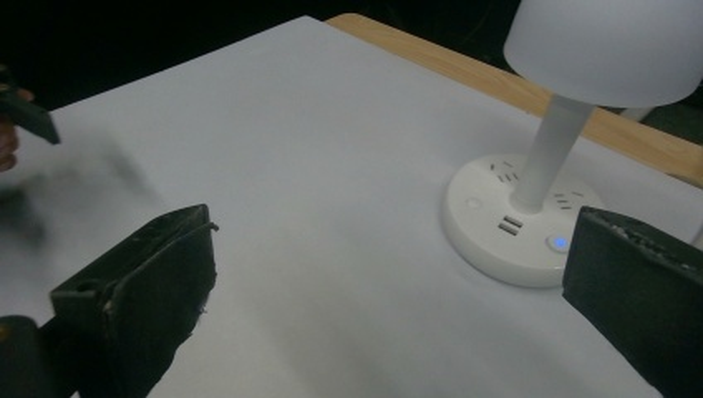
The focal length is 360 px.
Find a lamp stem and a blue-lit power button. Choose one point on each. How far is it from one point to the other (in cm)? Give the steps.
Lamp stem: at (567, 115), depth ≈ 20.4 cm
Blue-lit power button: at (557, 241), depth ≈ 24.3 cm
Gap in the image plane ≈ 7.8 cm
Depth gap = 24.3 − 20.4 = 3.9 cm
Total distance = √(gap in the image plane² + depth gap²) = √(7.8² + 3.9²) = 8.7 cm
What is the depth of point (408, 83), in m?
0.440
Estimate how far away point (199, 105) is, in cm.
42.5
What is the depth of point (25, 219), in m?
0.314
